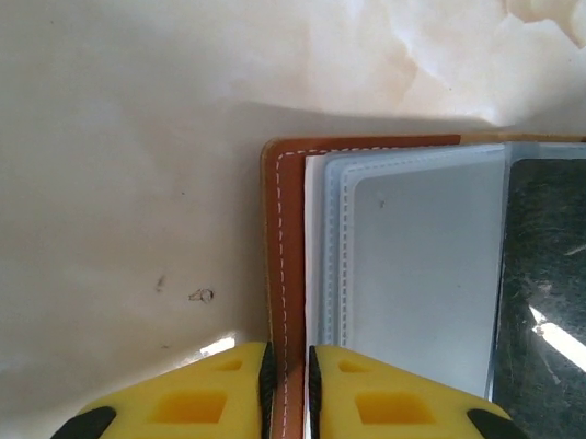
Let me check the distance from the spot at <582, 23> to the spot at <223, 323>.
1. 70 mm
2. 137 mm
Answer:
2
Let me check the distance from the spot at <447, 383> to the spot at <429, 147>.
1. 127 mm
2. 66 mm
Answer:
2
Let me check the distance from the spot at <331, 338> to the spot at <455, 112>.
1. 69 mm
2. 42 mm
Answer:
1
